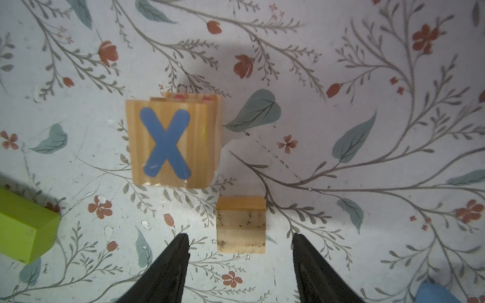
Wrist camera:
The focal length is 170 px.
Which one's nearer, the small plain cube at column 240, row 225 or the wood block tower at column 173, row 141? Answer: The wood block tower
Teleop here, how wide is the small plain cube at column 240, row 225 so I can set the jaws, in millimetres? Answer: 29 millimetres
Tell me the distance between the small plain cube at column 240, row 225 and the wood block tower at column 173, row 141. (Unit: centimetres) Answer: 6.4 centimetres
